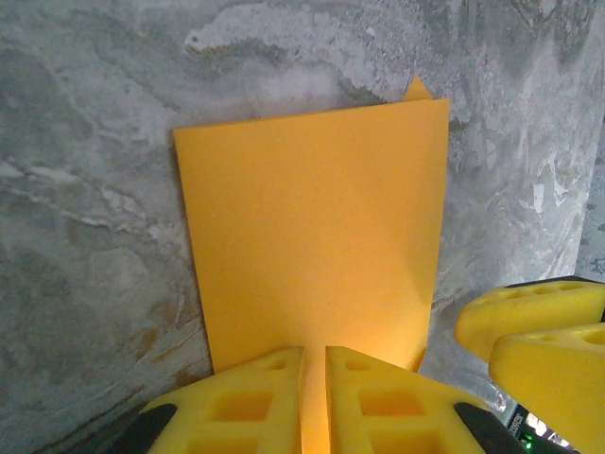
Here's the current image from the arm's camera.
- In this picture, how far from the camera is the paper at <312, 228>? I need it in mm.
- 88 millimetres
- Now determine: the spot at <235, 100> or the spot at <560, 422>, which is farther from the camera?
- The spot at <560, 422>
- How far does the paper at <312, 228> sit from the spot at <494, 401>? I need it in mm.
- 272 millimetres
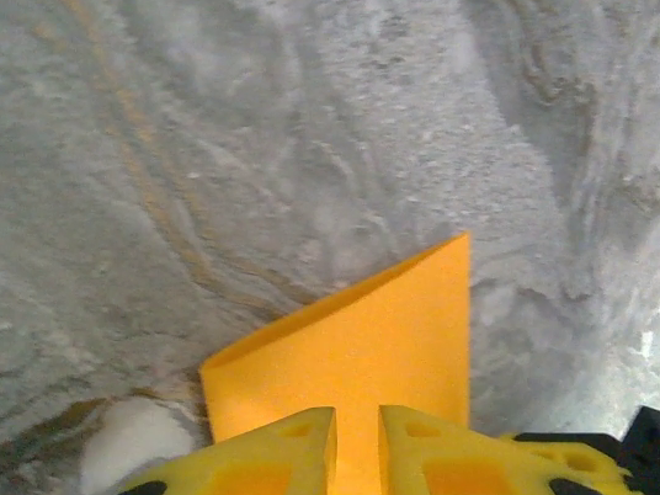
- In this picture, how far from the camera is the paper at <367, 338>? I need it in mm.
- 134 millimetres
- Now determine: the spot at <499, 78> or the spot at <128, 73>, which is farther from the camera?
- The spot at <499, 78>
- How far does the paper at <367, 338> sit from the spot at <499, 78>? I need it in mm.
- 91 millimetres
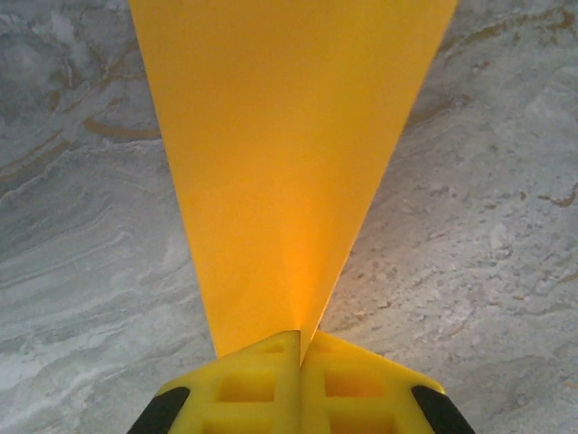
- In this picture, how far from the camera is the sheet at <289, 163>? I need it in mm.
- 95 millimetres
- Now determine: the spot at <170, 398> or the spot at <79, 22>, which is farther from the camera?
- The spot at <79, 22>
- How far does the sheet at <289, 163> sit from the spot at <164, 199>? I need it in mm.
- 35 millimetres
